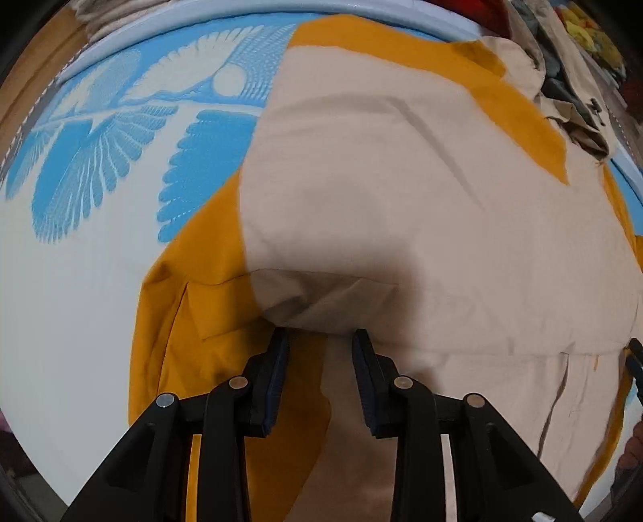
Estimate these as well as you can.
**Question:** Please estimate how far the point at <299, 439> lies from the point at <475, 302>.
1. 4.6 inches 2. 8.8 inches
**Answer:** 1

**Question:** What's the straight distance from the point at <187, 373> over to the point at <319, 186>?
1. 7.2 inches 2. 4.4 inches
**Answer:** 2

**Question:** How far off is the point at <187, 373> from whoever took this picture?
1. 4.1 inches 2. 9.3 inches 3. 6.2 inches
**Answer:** 1

